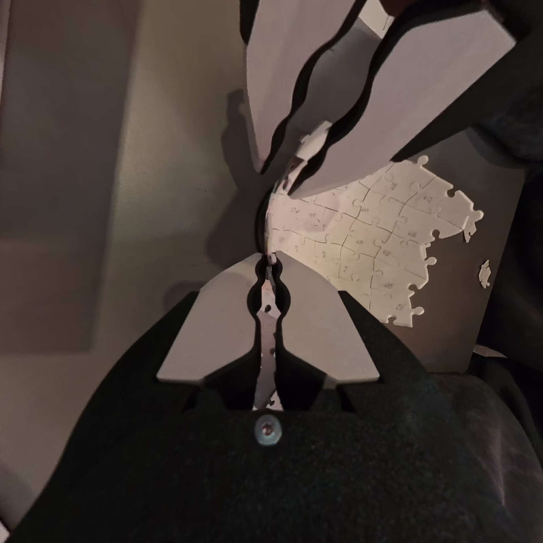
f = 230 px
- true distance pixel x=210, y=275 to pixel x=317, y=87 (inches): 6.4
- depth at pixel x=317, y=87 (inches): 6.8
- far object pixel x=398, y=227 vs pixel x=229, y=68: pixel x=398, y=227
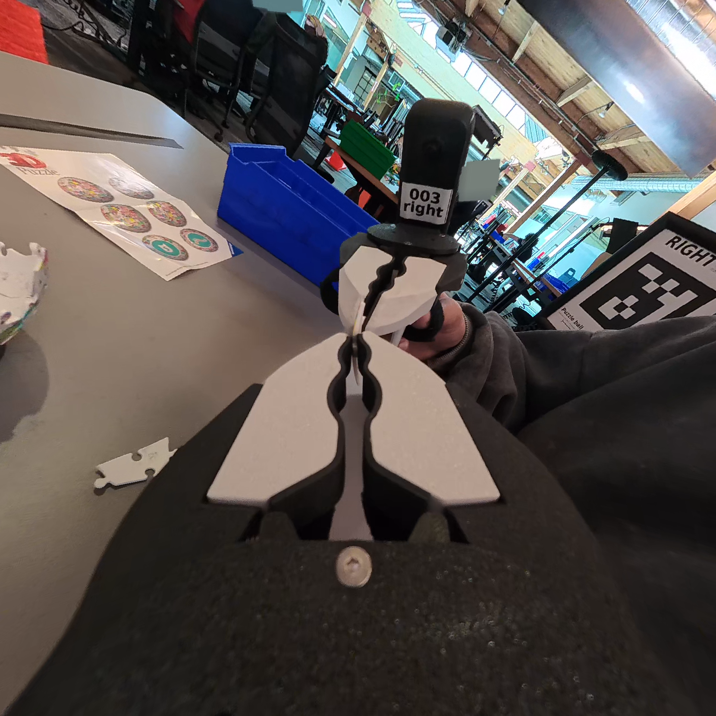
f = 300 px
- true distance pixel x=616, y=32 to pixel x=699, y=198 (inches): 67.5
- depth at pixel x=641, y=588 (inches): 8.3
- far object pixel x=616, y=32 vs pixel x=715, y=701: pixel x=616, y=32
